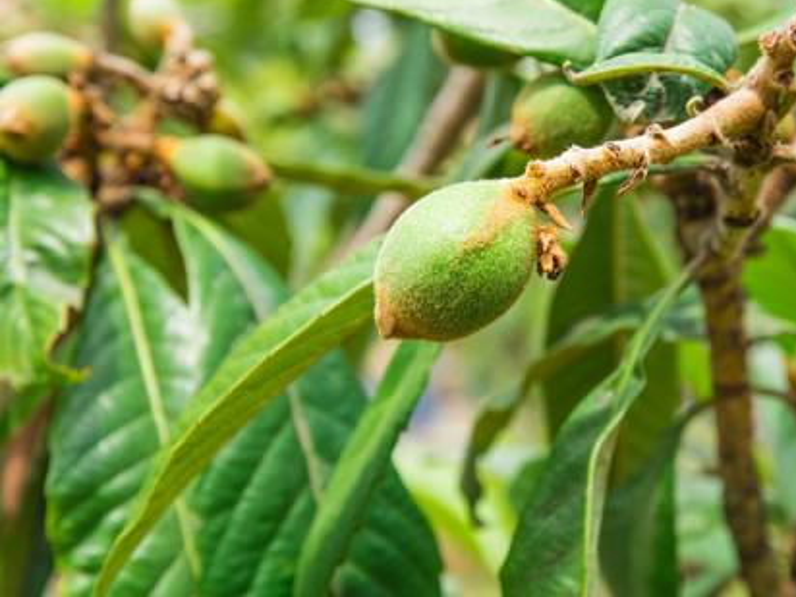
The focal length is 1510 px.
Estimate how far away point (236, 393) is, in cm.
27.8
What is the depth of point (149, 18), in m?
0.394
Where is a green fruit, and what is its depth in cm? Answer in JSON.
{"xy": [454, 261], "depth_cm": 24.6}
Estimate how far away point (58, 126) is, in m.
0.346
